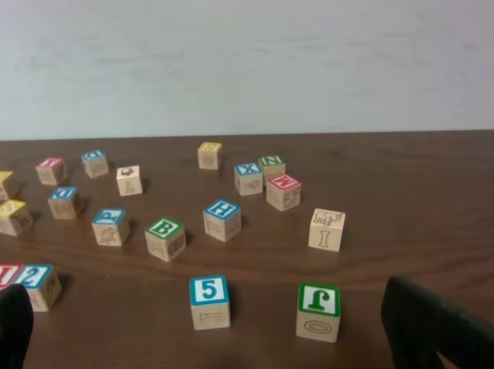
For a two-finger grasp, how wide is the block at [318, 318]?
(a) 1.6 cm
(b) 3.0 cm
b
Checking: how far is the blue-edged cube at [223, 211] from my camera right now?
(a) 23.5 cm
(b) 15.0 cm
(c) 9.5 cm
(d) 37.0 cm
d
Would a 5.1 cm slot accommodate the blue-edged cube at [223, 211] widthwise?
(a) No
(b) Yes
b
